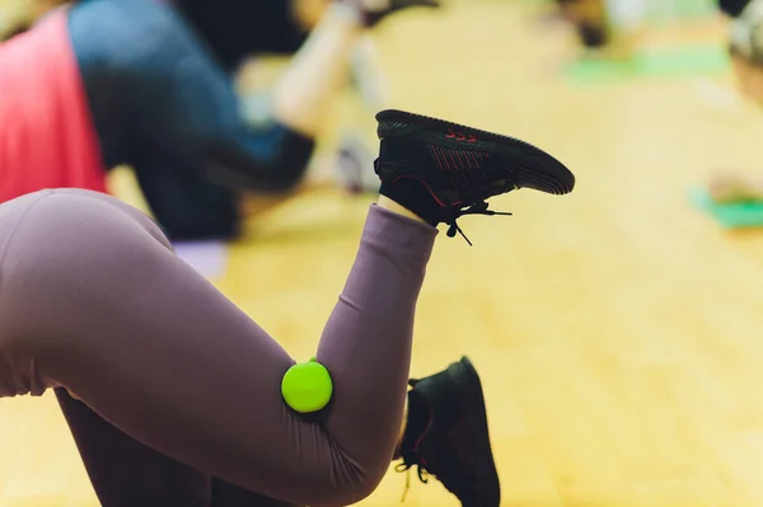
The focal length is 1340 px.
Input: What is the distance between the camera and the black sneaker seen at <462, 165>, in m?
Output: 1.725 meters.
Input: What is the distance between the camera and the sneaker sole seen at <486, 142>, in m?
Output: 1.720 meters.
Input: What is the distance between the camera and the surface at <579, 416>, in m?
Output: 2.280 meters.
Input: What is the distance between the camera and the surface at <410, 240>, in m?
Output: 1.716 meters.
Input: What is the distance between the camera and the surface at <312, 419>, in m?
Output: 1.669 meters.
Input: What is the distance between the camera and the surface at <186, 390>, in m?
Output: 1.595 meters.
